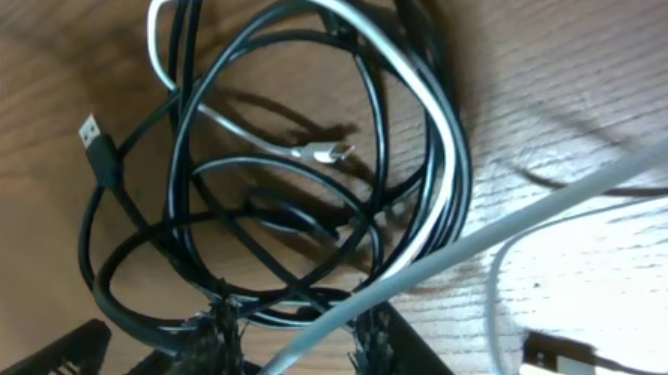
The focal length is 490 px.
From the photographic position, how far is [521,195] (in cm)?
18.7

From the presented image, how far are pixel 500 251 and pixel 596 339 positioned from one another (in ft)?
0.156

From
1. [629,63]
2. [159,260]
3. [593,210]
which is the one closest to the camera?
[629,63]

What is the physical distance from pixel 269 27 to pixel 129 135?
0.111 metres

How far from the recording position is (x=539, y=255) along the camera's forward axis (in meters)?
0.193

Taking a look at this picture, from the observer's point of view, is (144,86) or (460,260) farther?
(144,86)

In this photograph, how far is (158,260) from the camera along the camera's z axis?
0.289m

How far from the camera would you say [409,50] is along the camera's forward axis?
0.177 meters

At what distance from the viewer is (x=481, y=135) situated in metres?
0.183

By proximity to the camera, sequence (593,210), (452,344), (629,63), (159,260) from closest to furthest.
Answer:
(629,63), (593,210), (452,344), (159,260)

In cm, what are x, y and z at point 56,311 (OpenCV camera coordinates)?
(-22.0, 9.9, 36.7)

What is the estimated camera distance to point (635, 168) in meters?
0.168

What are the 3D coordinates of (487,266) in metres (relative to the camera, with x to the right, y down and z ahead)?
(0.060, 0.031, 0.203)

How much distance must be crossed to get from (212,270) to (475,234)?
14.7 cm

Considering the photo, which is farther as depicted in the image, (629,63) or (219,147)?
(219,147)

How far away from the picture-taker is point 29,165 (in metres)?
0.308

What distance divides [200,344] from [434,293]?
15.5 centimetres

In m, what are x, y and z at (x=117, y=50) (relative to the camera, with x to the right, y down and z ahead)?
(-0.111, -0.071, 0.237)

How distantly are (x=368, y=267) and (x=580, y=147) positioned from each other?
0.099m

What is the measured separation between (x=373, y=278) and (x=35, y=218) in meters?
0.256

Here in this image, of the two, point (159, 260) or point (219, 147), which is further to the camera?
point (159, 260)

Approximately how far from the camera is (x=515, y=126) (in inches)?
6.98

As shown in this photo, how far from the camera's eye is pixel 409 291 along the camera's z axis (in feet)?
0.733
